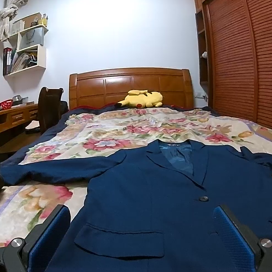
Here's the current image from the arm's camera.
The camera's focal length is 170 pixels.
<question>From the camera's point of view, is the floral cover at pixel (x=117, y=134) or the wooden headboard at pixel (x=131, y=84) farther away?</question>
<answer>The wooden headboard</answer>
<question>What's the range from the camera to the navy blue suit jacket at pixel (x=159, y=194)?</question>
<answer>0.299 meters</answer>
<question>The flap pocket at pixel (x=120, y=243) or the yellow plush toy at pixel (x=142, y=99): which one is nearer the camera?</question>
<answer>The flap pocket</answer>
